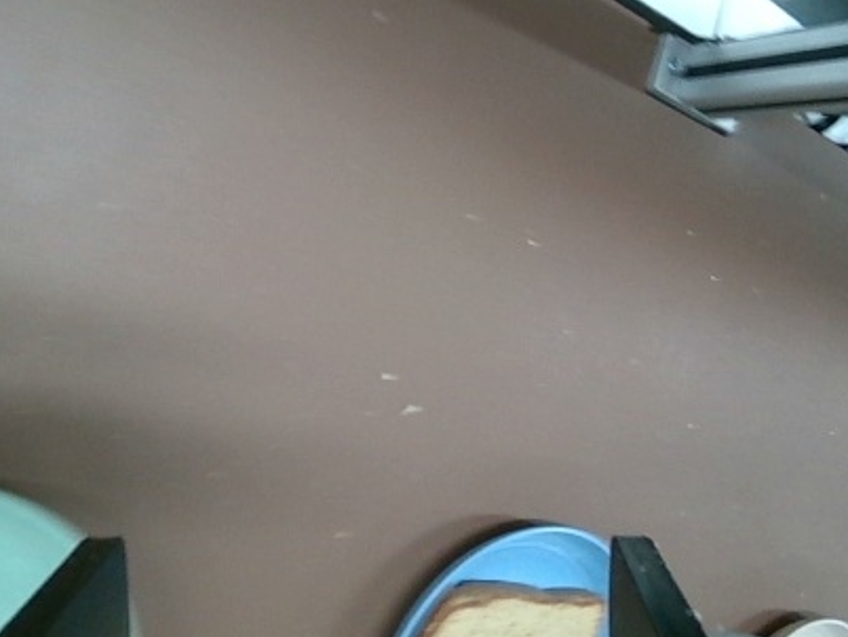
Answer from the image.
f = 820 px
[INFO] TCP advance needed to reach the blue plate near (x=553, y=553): 32.5 cm.
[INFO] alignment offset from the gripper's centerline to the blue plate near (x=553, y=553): 9.0 cm right, 15.7 cm down.
